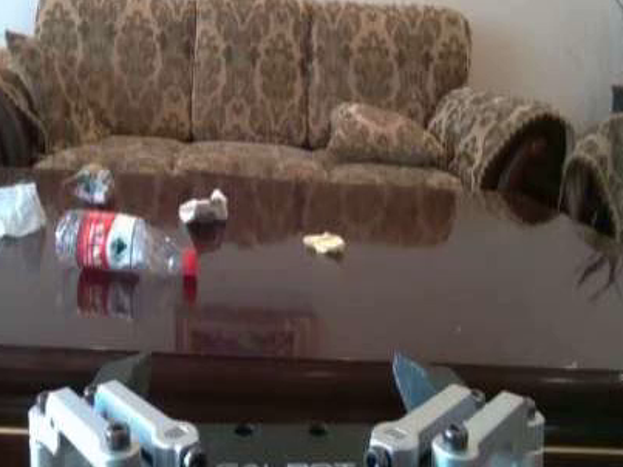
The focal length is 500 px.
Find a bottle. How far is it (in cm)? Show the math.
Pixel: (95, 240)
Edges: (57, 235), (195, 251)
Size in the image = √((195 − 57)² + (251 − 235)²) = 139 px
Real size ≈ 21.2 cm
Distance = focal length × real size ÷ size in the image = 500 × 21.2 ÷ 139 = 76.3 cm
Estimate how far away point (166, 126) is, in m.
2.30
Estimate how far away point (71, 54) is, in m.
2.29
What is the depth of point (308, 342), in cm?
63.7
